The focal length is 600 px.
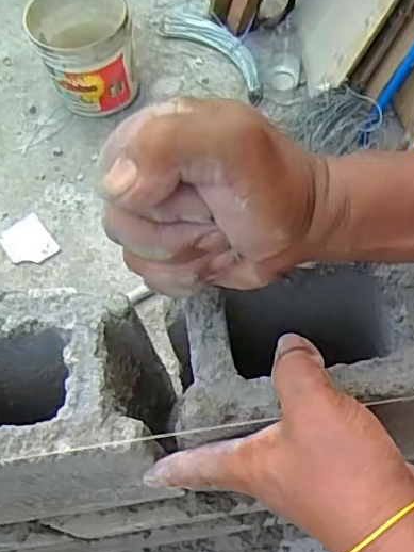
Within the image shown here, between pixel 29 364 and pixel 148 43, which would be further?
pixel 148 43

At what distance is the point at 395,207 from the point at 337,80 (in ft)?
3.42

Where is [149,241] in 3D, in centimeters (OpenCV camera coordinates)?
(-2.4, -1.5, 26.2)

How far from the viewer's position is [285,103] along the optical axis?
1341 millimetres

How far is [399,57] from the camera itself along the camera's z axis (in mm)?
1170

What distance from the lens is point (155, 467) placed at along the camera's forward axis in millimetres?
345

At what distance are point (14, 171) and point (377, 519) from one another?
121.8 centimetres

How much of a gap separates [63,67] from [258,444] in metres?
1.10

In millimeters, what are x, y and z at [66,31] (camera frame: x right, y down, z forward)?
(-304, -531, 1367)

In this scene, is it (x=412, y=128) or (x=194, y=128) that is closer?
(x=194, y=128)

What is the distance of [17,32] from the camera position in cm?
151.8

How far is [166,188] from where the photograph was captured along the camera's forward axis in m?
0.23

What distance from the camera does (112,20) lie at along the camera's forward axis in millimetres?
1364

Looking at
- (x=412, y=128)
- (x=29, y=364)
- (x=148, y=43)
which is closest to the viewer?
(x=29, y=364)

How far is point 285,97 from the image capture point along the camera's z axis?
1348 mm

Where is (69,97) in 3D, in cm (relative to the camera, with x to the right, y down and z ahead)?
(-29.2, -38.1, 133.6)

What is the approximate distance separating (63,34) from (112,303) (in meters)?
1.19

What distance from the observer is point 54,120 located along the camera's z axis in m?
1.36

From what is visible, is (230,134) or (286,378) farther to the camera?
(286,378)

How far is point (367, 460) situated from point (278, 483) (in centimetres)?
4.5

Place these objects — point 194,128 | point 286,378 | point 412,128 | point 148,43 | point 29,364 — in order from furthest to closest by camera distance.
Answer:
point 148,43 → point 412,128 → point 29,364 → point 286,378 → point 194,128

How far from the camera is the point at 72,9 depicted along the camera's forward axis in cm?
133.2

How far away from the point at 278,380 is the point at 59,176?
3.582 ft
